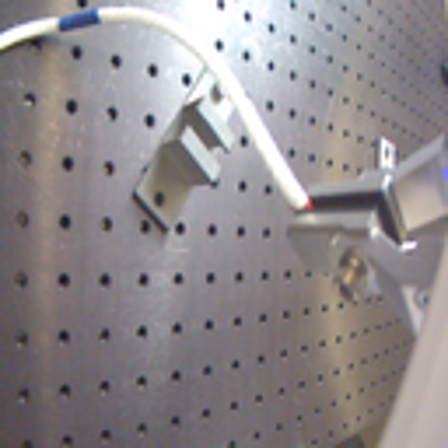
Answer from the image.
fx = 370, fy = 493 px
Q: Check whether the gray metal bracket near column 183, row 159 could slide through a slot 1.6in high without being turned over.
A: Yes
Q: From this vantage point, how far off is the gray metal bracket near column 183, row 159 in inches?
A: 8.4in
